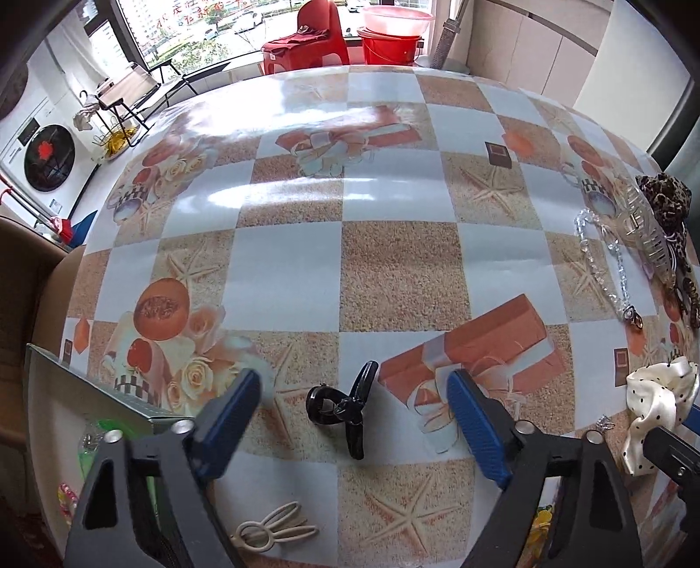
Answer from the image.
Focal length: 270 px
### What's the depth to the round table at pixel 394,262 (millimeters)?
I'd estimate 138 millimeters.

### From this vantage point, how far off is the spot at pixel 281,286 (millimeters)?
The spot at pixel 281,286 sits about 137 millimeters away.

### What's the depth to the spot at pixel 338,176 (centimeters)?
It's about 15.9 centimeters away.

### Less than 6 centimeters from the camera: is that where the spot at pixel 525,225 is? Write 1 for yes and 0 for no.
0

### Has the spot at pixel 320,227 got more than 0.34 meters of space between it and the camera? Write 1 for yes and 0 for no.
0

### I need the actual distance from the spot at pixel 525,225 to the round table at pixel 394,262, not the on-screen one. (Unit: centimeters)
roughly 9.4 centimeters

